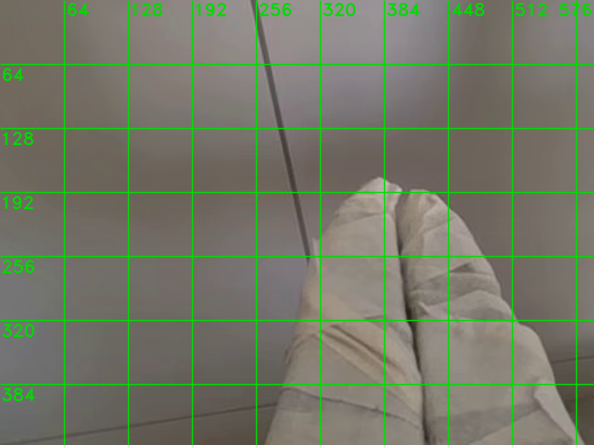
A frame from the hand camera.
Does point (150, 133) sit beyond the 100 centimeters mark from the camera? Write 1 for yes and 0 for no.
0
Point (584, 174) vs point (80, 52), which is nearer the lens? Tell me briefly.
Should be point (80, 52).
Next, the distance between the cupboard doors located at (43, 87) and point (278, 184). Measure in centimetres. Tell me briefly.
I get 21.6 centimeters.
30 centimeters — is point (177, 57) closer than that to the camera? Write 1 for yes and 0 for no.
0
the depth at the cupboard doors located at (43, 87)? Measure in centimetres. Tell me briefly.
Depth: 65.5 centimeters.
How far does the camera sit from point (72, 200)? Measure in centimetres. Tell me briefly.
Around 74.2 centimeters.
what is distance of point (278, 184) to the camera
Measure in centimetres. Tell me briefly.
Its depth is about 75.7 centimeters.
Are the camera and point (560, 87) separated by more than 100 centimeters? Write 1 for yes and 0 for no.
0
